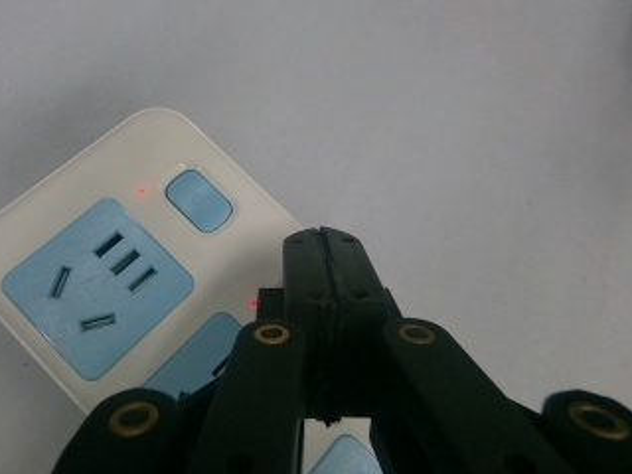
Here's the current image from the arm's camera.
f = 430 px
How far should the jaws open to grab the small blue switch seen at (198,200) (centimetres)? 1.1 centimetres
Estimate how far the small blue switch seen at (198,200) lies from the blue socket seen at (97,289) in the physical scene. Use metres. 0.034 metres
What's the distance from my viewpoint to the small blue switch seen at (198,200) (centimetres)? 11.6 centimetres
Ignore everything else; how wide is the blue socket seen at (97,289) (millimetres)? 34 millimetres
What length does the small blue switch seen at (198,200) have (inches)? 0.7 inches
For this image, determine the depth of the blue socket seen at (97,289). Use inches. 4.1 inches
